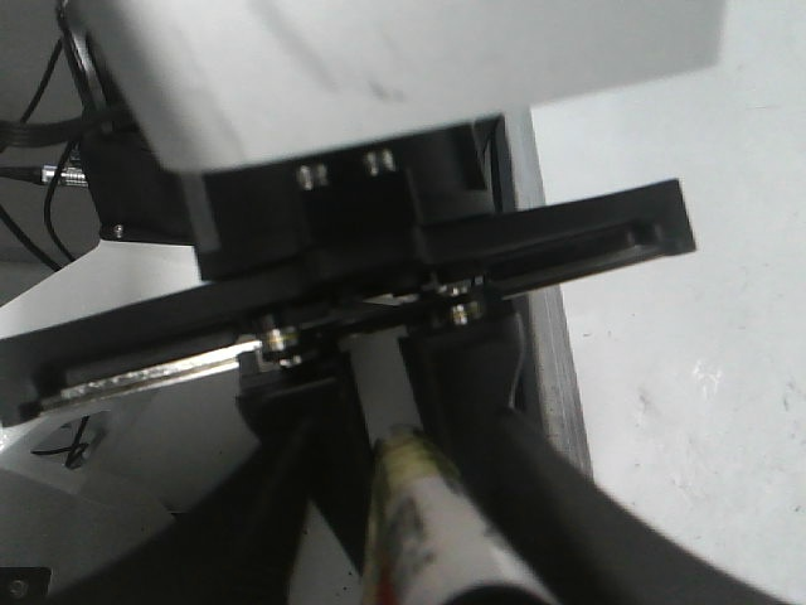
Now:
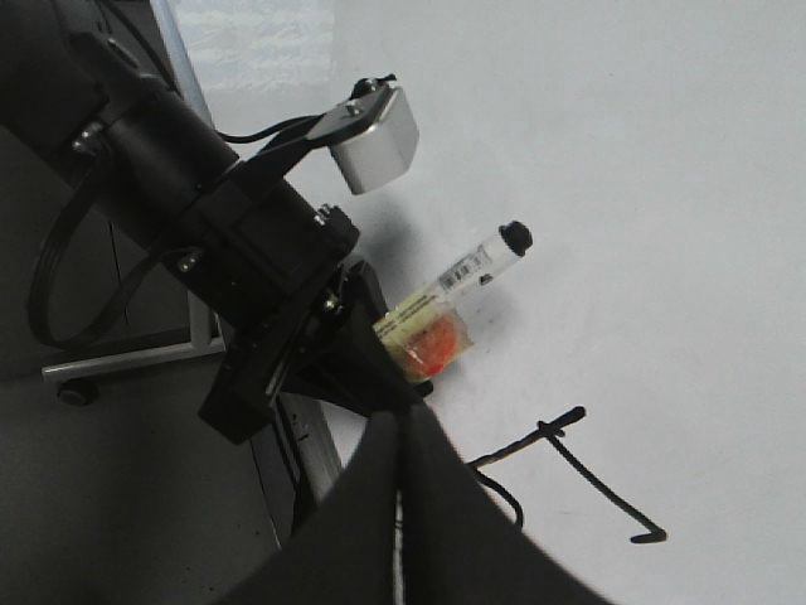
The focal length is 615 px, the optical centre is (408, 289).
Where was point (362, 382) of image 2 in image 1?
moved
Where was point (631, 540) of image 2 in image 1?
out of view
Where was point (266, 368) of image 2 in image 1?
moved
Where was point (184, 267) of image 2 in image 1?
moved
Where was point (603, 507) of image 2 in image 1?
out of view
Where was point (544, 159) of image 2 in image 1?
out of view
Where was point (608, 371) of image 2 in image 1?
out of view
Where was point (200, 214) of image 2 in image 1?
moved
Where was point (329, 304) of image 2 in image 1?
moved
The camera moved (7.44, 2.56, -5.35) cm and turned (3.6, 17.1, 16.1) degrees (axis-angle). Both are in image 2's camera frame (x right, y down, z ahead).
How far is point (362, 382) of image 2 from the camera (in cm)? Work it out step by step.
Match in image 1: it moved, so can't triangulate
Depth ≈ 28.1 cm
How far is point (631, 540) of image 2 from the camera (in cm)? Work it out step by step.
Match in image 1: out of view, so can't triangulate
Depth ≈ 24.5 cm
